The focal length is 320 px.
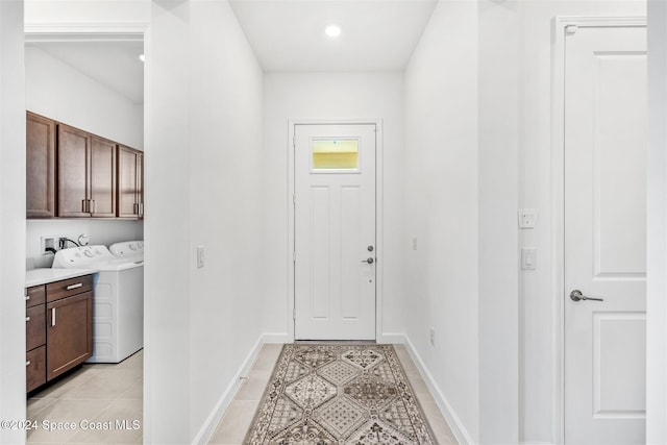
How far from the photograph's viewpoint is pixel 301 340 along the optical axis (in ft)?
11.4

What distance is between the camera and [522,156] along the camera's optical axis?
1.70 meters

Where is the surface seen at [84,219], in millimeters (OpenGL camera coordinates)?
(-2375, 30, -3088)

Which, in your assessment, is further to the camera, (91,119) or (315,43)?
(91,119)

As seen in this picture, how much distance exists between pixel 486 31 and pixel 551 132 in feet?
2.05

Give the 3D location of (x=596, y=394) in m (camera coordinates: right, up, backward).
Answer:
(1.40, -0.91, -1.72)

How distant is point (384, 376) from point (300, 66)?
3032 millimetres

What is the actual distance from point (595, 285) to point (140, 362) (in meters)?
3.56

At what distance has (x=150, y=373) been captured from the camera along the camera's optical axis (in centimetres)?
160

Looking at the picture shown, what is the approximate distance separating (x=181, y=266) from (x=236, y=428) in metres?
1.13

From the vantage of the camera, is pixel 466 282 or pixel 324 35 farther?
pixel 324 35

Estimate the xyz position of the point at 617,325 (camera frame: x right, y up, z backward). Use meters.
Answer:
(1.50, -0.55, -1.71)

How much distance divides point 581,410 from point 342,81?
326cm

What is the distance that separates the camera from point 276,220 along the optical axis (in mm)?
3441

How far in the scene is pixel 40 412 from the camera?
2188 mm

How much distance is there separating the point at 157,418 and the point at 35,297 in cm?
153

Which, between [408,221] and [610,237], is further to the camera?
[408,221]

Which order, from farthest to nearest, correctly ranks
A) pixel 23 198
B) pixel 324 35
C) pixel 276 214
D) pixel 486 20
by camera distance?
pixel 276 214
pixel 324 35
pixel 486 20
pixel 23 198

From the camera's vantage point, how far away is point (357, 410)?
2.18m

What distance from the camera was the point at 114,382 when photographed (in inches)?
103

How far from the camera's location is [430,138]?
248cm

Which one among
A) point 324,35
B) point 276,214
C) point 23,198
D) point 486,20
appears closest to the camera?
point 23,198

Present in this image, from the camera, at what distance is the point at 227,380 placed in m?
2.24
